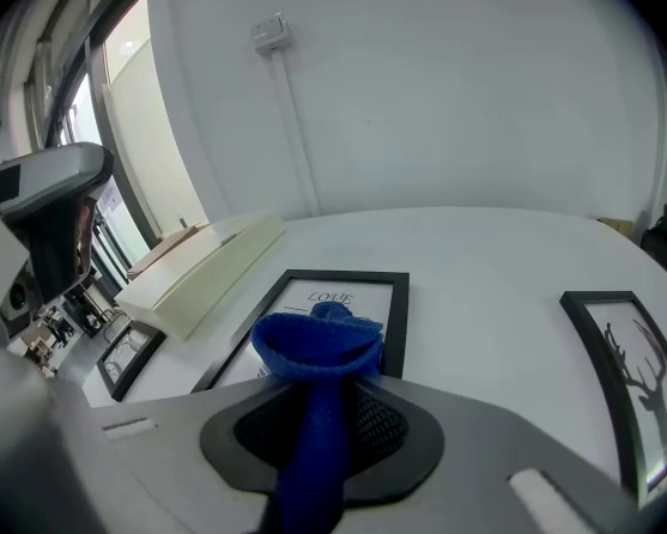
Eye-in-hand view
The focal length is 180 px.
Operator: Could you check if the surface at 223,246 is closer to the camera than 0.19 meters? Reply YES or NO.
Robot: NO
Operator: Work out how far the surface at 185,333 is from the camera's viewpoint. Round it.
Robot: Somewhere near 18 centimeters.
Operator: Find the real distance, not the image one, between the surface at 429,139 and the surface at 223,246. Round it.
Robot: Straight line: 51 centimeters.
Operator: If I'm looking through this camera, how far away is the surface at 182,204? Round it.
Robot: 85 centimeters from the camera.
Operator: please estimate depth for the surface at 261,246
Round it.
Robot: Depth: 34 centimeters.
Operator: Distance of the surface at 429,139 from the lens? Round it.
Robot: I'd say 37 centimeters.
